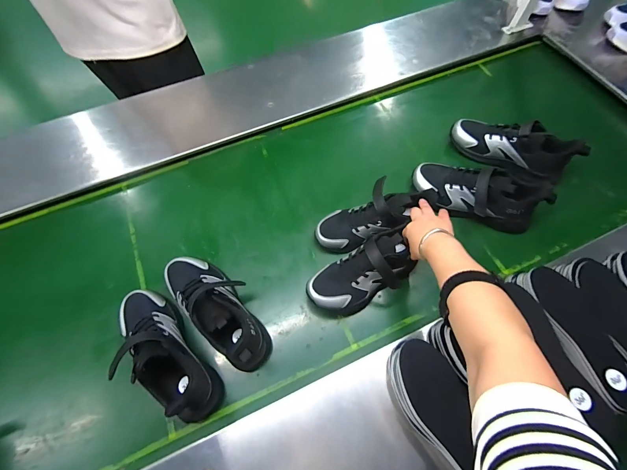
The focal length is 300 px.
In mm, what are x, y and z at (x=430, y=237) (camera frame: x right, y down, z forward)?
(173, 4, 444)

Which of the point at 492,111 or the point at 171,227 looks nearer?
the point at 171,227

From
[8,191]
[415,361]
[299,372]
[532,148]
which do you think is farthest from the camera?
[8,191]

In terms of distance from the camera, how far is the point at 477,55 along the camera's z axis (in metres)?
0.827

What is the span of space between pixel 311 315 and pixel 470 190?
39.6 centimetres

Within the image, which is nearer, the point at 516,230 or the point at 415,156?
the point at 516,230

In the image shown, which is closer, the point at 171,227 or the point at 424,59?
the point at 171,227

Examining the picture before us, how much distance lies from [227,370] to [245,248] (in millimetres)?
232

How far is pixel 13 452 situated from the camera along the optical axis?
480 mm

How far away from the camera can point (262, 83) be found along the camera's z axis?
0.764 metres

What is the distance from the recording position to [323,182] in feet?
2.236

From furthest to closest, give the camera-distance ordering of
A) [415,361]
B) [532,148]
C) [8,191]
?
[8,191], [532,148], [415,361]

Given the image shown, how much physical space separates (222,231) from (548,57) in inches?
38.47

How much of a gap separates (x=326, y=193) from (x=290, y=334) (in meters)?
0.306

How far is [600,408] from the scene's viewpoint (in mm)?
411

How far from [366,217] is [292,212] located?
16.4 centimetres

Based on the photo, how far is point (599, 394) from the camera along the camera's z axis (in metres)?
0.417

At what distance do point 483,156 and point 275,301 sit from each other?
1.824 feet

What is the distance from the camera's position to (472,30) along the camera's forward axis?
85.5 centimetres

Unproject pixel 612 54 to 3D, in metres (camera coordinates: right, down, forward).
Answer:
(0.802, -0.486, 0.807)

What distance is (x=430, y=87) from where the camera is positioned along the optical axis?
80.0 centimetres

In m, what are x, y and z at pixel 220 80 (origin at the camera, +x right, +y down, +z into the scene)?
(-0.235, -0.392, 0.760)

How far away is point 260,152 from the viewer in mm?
720
